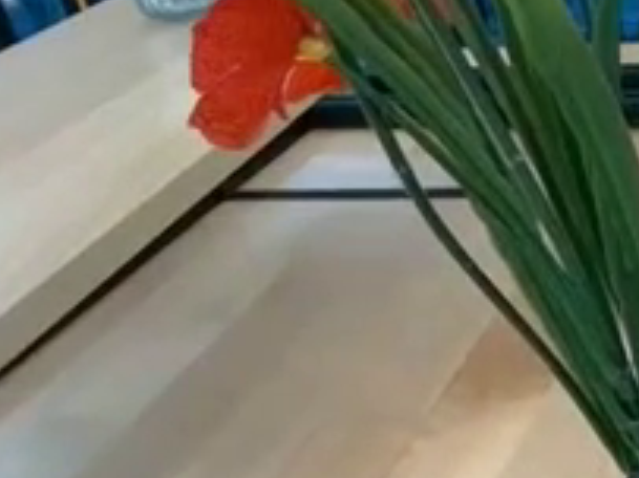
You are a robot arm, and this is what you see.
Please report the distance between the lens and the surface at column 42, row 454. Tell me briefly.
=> Somewhere near 19.6 inches.
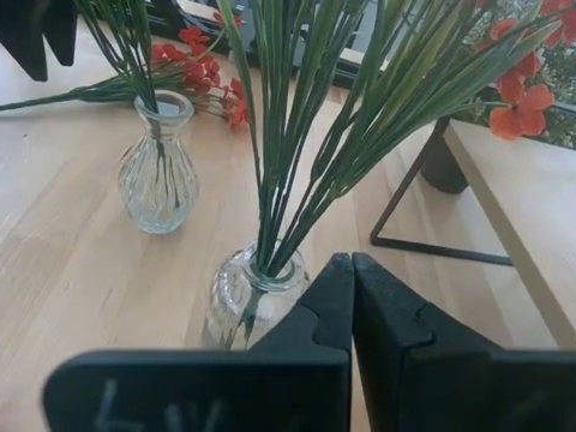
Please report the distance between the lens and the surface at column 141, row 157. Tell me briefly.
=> Somewhere near 11.8 inches.
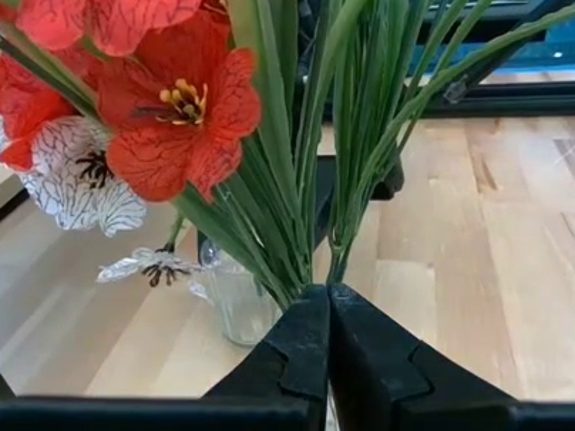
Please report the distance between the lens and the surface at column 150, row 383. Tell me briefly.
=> Somewhere near 12.5 inches.
